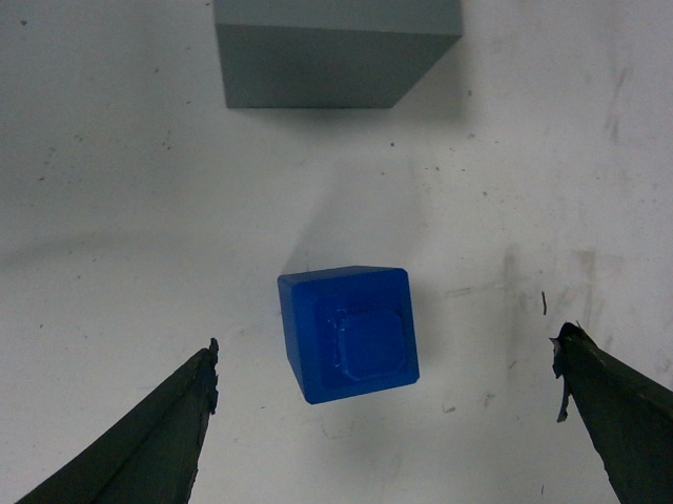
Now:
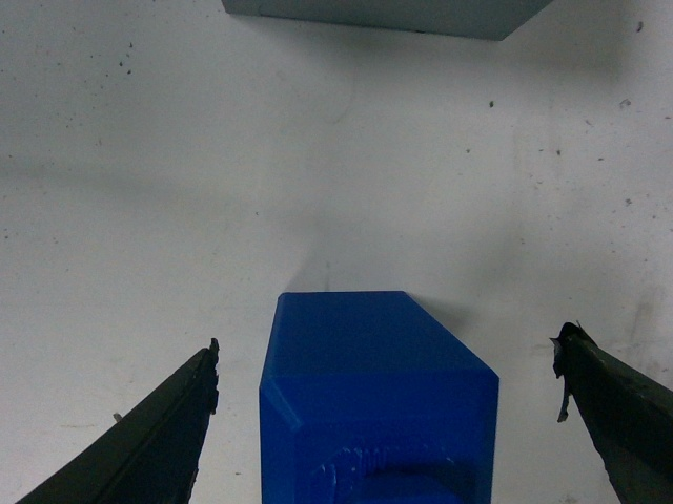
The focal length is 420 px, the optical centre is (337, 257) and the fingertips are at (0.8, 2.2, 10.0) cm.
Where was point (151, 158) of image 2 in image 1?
[186, 199]
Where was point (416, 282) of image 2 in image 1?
[364, 258]
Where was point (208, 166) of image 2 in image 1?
[223, 200]
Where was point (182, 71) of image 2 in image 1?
[202, 145]
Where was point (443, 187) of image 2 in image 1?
[371, 197]
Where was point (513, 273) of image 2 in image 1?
[424, 245]
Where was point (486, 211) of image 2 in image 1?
[400, 209]
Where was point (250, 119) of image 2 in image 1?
[247, 168]
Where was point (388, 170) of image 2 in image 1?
[335, 191]
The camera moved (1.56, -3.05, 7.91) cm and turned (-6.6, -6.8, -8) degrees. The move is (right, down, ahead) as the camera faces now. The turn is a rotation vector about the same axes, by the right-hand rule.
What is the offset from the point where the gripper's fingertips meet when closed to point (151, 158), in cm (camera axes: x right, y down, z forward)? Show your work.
Match in image 1: (186, 199)
Lens distortion: small
Without the rotation = (186, 199) rotated by (6.6, 6.8, 8) degrees = (250, 135)
Parallax in x = 250 - 151 = 99 px
Pixels from centre = 250 - 337 = -87 px
Depth = (focal length × move right - pixels from centre × move ahead) / parallax = (420 × 1.56 - (-87) × 7.91) / 99 = (655.2 - (-688.17)) / 99 = 1343.37 / 99 = 13.6 cm
Right of the camera = (x - centre x) × depth / focal length = (151 - 337) × 13.6 / 420 = -6.0 cm
Down from the camera = (y - centre y) × depth / focal length = (158 - 257) × 13.6 / 420 = -3.2 cm
Offset = (right, down, depth) - fingertips = (-6.0, -3.2, 13.6) - (0.8, 2.2, 10.0) = (-6.8, -5.4, 3.6) cm
Between the fingers? no
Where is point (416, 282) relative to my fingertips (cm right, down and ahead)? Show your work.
Match in image 1: (364, 258)
Lens distortion: small
Without the rotation = (364, 258) rotated by (6.6, 6.8, 8) degrees = (418, 217)
Parallax in y = 217 - 282 = -65 px
Pixels from centre = 217 - 257 = -40 px
Depth = (focal length × move down - pixels from centre × move ahead) / parallax = (420 × (-3.05) - (-40) × 7.91) / (-65) = (-1281 - (-316.4)) / (-65) = -964.6 / (-65) = 14.8 cm
Right of the camera = (x - centre x) × depth / focal length = (416 - 337) × 14.8 / 420 = 2.8 cm
Down from the camera = (y - centre y) × depth / focal length = (282 - 257) × 14.8 / 420 = 0.9 cm
Offset = (right, down, depth) - fingertips = (2.8, 0.9, 14.8) - (0.8, 2.2, 10.0) = (2.0, -1.3, 4.8) cm
Between the fingers? no
